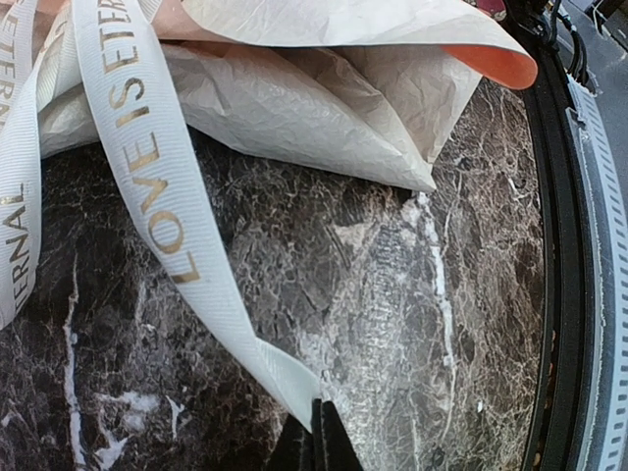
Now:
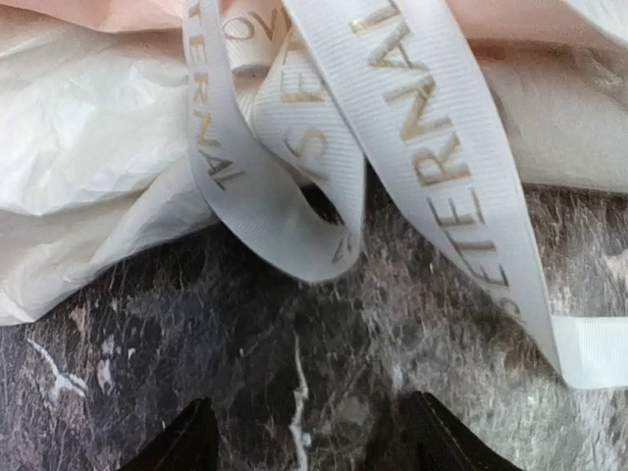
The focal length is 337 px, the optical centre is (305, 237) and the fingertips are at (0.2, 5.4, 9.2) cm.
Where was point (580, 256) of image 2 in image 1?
[309, 221]
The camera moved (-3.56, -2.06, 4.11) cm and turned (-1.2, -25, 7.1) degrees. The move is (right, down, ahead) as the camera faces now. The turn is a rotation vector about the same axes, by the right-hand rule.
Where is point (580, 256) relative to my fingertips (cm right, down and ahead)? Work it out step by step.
Same point in image 1: (309, 221)
Lens distortion: too large to triangulate
Estimated depth ≈ 9.2 cm
Right of the camera ≈ 9.7 cm
Down from the camera ≈ 0.7 cm
From the fingertips = (right, down, depth) - fingertips = (9.7, 0.7, 9.2) - (0.2, 5.4, 9.2) = (9.5, -4.7, 0.0) cm
Would the fingertips close on that exact spot? no
